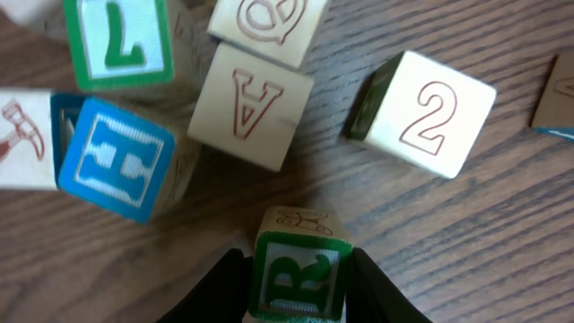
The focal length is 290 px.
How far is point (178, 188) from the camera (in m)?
0.109
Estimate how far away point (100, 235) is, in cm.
12.2
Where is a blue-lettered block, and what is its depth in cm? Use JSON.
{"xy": [130, 161], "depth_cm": 8.8}
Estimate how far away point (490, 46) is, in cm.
11.2
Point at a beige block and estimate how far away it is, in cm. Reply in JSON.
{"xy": [254, 98], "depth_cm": 8.5}
